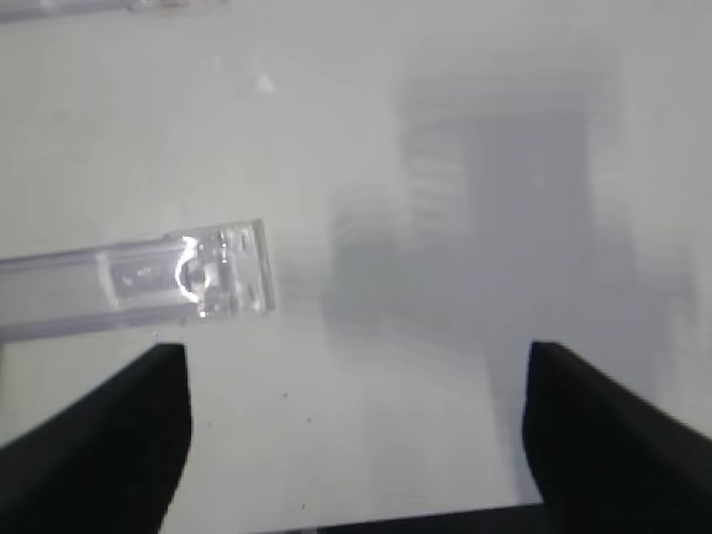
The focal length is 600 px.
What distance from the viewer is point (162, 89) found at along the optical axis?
23.2 cm

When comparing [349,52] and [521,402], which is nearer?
[349,52]

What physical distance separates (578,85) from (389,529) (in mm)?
197

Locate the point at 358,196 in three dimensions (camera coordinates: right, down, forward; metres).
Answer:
(0.001, -0.028, 0.239)

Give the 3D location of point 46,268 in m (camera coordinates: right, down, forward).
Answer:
(-0.122, 0.000, 0.241)

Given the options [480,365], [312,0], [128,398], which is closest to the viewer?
[128,398]

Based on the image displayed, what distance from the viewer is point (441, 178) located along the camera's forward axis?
23.8 cm

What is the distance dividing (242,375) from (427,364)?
0.076 metres

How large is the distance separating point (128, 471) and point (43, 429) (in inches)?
0.58

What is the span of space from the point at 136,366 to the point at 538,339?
182mm

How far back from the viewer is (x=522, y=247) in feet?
0.796

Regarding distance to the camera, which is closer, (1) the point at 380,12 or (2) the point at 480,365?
(1) the point at 380,12

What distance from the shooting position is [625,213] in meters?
0.241

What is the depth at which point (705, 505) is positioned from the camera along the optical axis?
65 millimetres

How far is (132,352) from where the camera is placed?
24.6cm

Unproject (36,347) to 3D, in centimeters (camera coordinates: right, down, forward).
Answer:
(-12.8, 3.2, 24.4)

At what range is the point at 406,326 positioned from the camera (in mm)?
247

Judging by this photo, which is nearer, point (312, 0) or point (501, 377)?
point (312, 0)

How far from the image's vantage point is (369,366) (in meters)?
0.249

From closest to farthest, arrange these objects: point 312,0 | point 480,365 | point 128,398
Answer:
1. point 128,398
2. point 312,0
3. point 480,365

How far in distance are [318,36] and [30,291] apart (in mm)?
152

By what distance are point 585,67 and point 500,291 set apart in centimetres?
9.3

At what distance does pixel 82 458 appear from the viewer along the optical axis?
0.259ft
